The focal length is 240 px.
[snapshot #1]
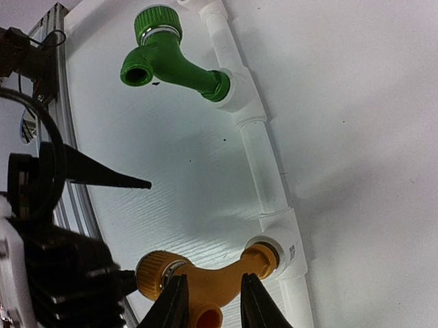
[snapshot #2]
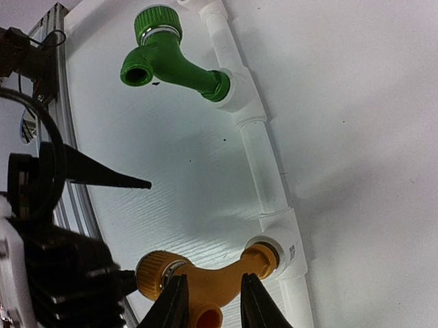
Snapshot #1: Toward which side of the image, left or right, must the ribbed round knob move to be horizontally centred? right
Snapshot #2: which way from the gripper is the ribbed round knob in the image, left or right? left
